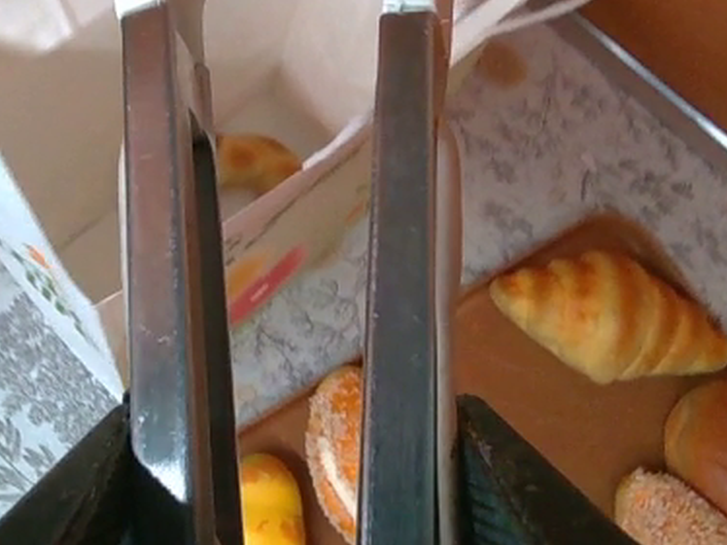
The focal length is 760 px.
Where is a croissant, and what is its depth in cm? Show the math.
Pixel: (595, 310)
Endpoints: (577, 369), (646, 270)
Size in the image = √((646 - 577)² + (369 - 270)²) = 121 px
Real size ≈ 7.4 cm
Distance from the camera = focal length · real size / size in the image = 760 · 7.4 / 121 = 46.5 cm
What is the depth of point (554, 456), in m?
0.45
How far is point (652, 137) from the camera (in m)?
0.55
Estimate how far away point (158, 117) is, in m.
0.09
